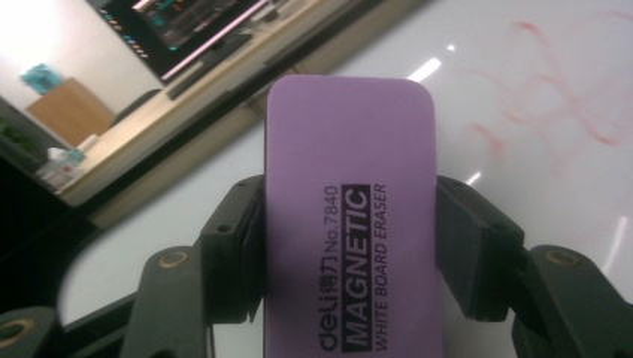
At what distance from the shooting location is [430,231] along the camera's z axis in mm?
92

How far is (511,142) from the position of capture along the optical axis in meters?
0.119

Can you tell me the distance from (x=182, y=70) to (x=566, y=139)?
1.775 m

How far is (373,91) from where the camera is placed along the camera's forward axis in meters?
0.092

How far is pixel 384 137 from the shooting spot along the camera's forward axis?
9.2cm

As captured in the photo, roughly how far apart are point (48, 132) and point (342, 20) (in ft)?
15.259

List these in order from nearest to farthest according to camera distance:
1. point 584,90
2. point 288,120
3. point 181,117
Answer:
point 288,120 < point 584,90 < point 181,117

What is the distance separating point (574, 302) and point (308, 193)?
61 millimetres

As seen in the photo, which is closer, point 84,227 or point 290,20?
point 84,227

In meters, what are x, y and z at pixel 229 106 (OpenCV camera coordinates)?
(-0.319, -0.264, 1.177)

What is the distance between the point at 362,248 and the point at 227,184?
0.062 m

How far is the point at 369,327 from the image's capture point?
8.9 cm

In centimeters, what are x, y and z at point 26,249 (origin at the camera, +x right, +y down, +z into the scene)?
(-83.0, 20.2, 91.8)

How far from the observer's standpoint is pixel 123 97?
13.507 feet

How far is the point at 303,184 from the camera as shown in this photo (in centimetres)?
9.1

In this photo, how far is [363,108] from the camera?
92 millimetres

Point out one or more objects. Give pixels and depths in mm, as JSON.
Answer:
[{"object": "purple eraser", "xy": [350, 217], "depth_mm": 91}, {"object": "monitor", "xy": [194, 29], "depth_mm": 1534}]

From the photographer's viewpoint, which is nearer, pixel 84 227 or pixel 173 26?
pixel 84 227
